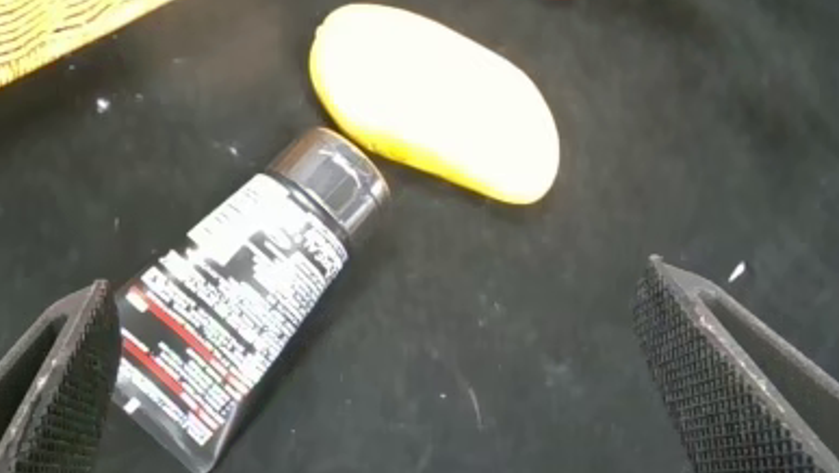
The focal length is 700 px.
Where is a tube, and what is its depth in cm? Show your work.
Location: (215, 307)
Edge pixels: (139, 423), (326, 131)
Span in the image = √((326 - 139)² + (423 - 131)²) = 347 px
Real span ≈ 13.0 cm
Depth = focal length × real span / span in the image = 700 × 13.0 / 347 = 26.2 cm
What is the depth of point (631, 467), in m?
0.306
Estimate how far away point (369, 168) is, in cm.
26.9
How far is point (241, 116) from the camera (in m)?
0.308
